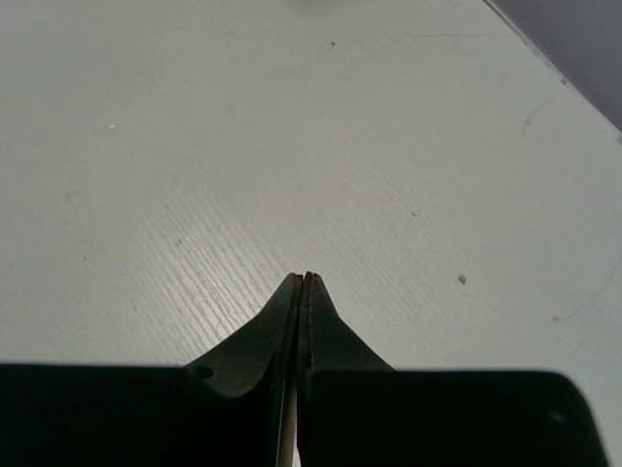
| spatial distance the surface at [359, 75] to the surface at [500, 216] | 153 mm |
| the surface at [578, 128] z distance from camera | 408 mm |
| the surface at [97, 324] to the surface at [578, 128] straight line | 404 mm |
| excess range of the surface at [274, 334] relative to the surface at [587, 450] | 66 mm |
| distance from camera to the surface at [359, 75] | 374 mm |
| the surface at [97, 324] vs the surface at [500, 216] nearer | the surface at [97, 324] |
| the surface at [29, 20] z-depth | 328 mm |
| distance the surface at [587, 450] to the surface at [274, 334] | 71 mm |
